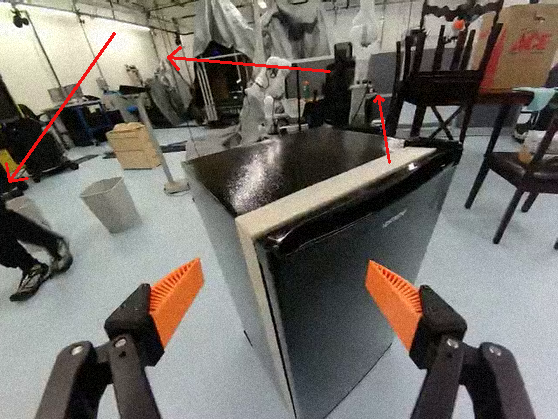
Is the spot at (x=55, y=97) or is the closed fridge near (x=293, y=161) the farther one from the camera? the spot at (x=55, y=97)
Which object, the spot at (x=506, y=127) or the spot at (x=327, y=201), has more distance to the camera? the spot at (x=506, y=127)
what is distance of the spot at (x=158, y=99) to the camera 564 centimeters
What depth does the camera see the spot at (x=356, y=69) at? 169 centimeters
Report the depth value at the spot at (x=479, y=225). 140 centimeters
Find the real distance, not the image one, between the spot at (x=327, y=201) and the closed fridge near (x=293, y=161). 18 centimeters
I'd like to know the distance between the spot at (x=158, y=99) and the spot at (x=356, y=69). 606 centimeters
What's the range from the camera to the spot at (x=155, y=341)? 11 centimeters
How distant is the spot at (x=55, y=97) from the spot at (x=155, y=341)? 678 centimeters
